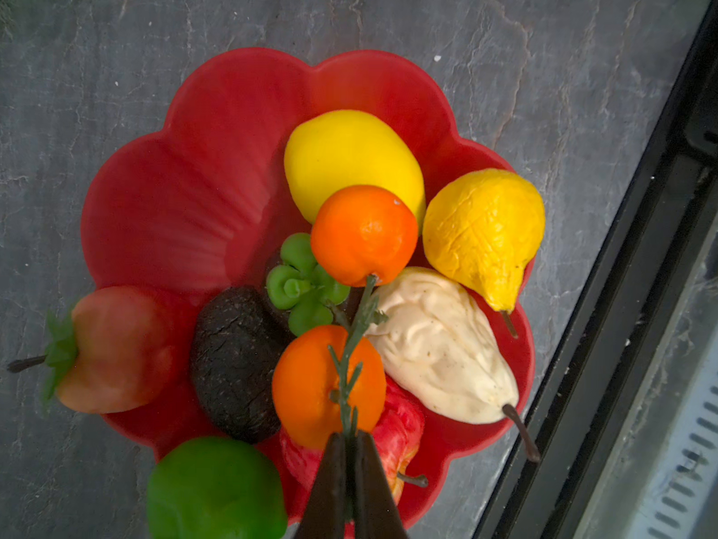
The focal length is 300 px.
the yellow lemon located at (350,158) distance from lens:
15 cm
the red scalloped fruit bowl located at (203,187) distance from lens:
19 cm
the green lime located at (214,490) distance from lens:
13 cm
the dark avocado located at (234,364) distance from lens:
15 cm
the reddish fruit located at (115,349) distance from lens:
13 cm
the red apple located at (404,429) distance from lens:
14 cm
